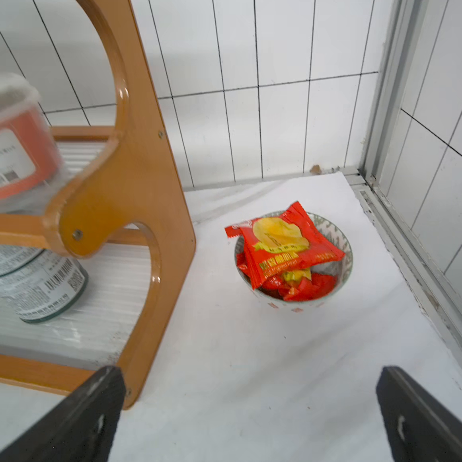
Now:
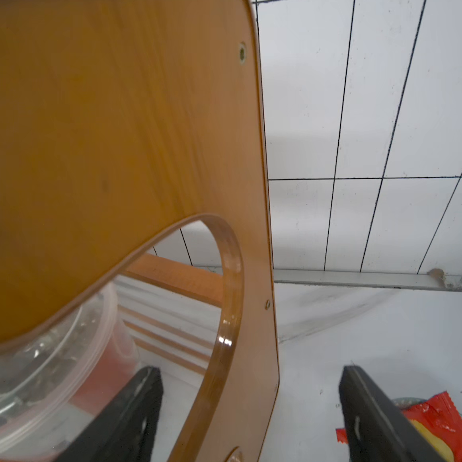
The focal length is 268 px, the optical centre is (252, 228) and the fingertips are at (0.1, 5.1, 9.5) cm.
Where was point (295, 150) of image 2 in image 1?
[189, 67]
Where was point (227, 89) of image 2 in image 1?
out of view
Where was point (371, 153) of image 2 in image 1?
[245, 64]
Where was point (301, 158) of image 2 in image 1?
[195, 73]
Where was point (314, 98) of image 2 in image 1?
[193, 18]
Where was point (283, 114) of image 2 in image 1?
[173, 35]
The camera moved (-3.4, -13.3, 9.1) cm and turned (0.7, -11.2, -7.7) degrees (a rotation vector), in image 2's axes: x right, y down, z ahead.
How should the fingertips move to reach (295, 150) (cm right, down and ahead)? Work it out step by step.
Match in image 1: (189, 67)
Lens distortion: small, but non-square pixels can throw off triangulation
Estimated depth: about 29.7 cm
Right of the camera: about 4.8 cm
Down from the camera: about -8.0 cm
From the fingertips = (right, down, depth) - fingertips = (4.8, -8.0, 29.7) - (0.1, 5.1, 9.5) = (4.7, -13.1, 20.2) cm
Between the fingers? no
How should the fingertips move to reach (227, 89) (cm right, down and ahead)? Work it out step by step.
Match in image 1: out of view, so can't triangulate
Estimated depth: about 9.8 cm
Right of the camera: about -0.9 cm
Down from the camera: about -4.7 cm
From the fingertips = (right, down, depth) - fingertips = (-0.9, -4.7, 9.8) - (0.1, 5.1, 9.5) = (-1.0, -9.8, 0.3) cm
Between the fingers? no
